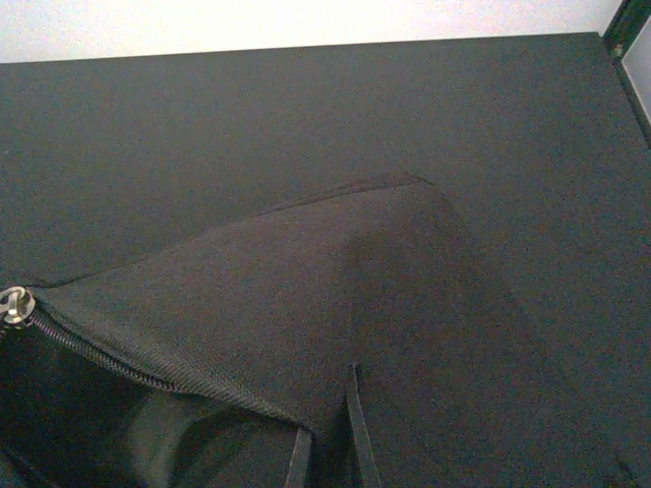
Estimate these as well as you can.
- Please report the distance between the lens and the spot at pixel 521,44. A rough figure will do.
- 0.56 meters
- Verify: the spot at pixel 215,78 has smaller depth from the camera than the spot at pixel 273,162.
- no
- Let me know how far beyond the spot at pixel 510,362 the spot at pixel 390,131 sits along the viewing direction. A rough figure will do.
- 0.16 meters
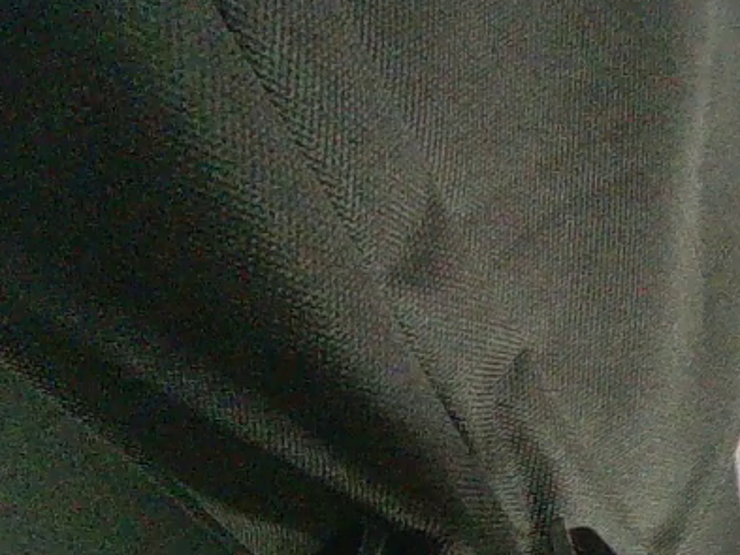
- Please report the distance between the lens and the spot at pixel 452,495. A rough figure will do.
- 0.09 meters
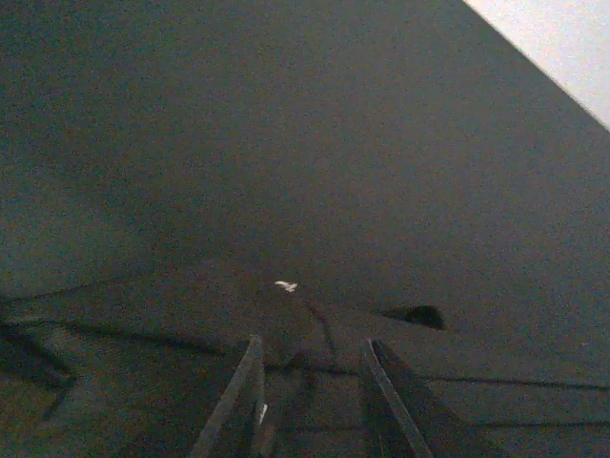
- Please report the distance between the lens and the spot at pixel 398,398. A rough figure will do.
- 0.07 meters
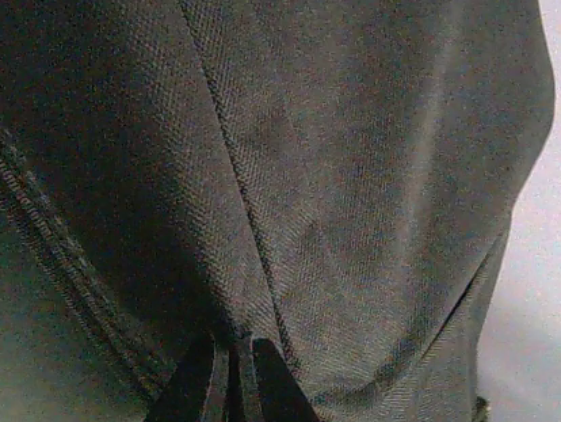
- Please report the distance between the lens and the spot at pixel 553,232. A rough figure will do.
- 0.70 meters
